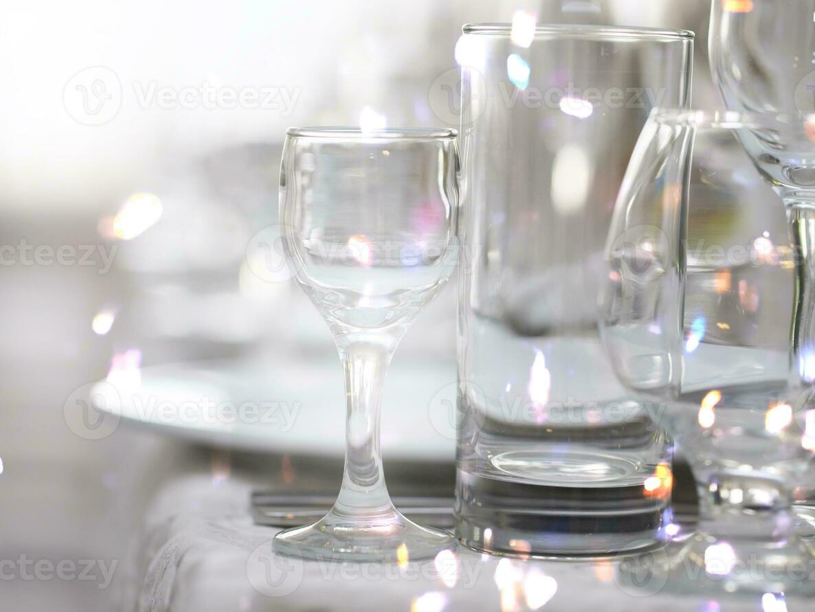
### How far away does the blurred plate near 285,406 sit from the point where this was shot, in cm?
Its depth is about 63.9 cm.

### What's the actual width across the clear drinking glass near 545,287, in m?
About 0.059 m.

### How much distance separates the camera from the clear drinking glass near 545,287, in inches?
Estimated at 18.8 in.

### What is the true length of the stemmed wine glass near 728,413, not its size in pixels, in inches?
Roughly 5.0 in at its longest.

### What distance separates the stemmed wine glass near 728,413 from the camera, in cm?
The stemmed wine glass near 728,413 sits about 46.3 cm away.

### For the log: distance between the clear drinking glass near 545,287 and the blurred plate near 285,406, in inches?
The distance is about 7.5 in.

